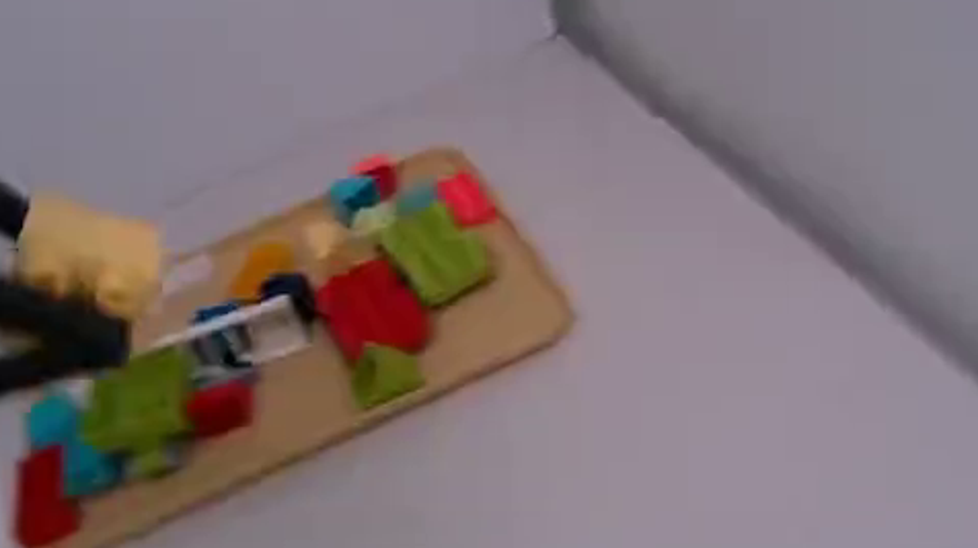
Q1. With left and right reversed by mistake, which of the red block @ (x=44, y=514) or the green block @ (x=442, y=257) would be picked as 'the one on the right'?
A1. the red block

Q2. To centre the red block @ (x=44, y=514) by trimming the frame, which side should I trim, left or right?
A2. right

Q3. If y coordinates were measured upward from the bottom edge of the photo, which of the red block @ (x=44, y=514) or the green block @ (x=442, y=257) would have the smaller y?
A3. the red block

